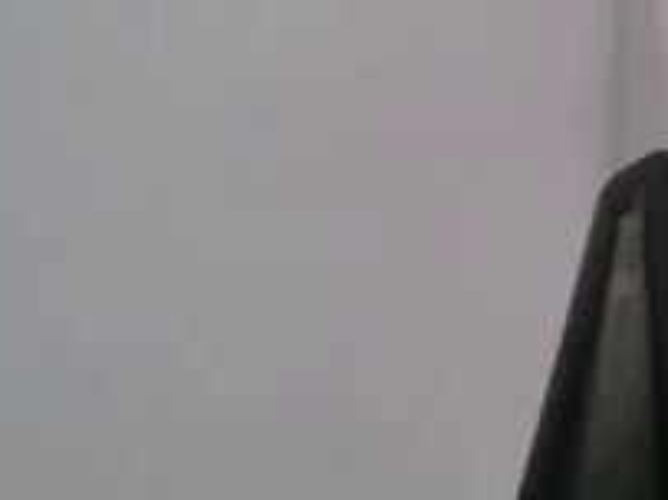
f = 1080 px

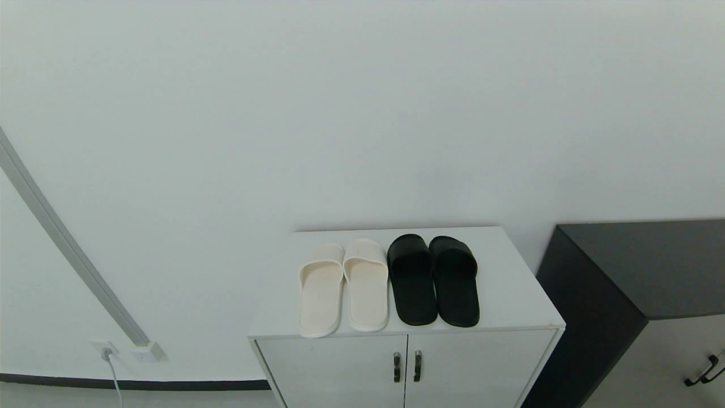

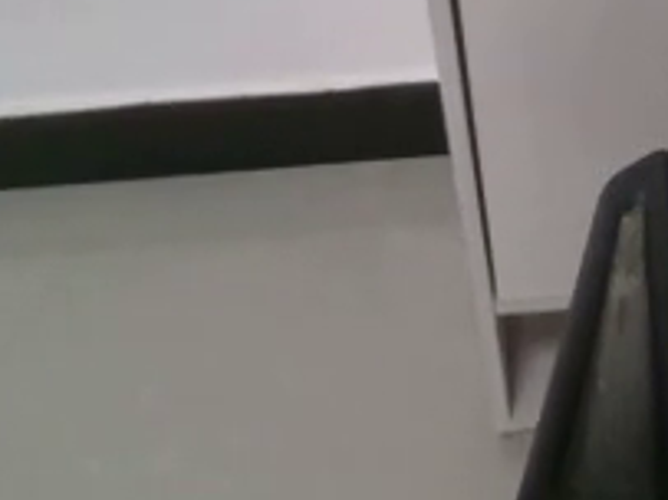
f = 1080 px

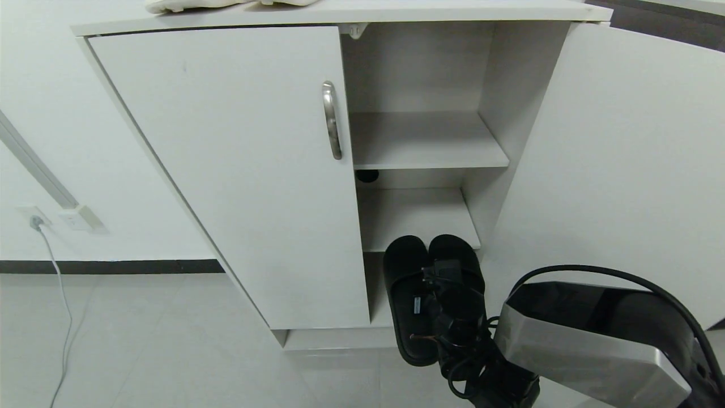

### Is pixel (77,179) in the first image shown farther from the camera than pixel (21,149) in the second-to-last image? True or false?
false

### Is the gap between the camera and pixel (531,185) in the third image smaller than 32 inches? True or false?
true

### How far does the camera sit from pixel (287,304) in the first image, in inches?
26.4 inches

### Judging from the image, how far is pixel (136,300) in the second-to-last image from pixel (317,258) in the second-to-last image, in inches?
4.4 inches

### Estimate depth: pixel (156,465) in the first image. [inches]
30.7 inches

